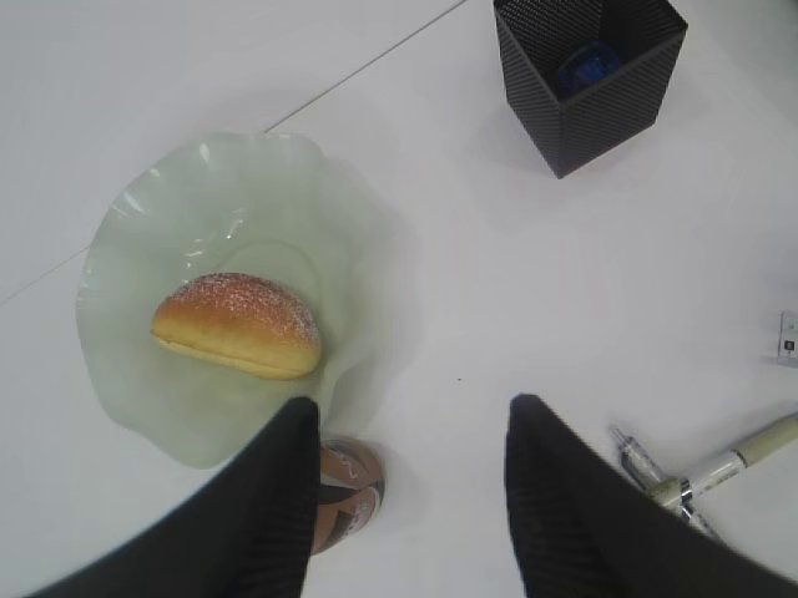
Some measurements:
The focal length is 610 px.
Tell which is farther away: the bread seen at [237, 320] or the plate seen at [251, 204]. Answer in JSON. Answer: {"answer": "plate"}
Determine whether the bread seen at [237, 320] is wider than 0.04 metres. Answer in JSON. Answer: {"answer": true}
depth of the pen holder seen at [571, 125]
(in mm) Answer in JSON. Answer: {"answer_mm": 337}
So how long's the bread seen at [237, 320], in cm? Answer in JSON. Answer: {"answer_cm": 10.5}
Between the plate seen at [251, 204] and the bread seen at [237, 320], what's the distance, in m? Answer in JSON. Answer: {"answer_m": 0.105}
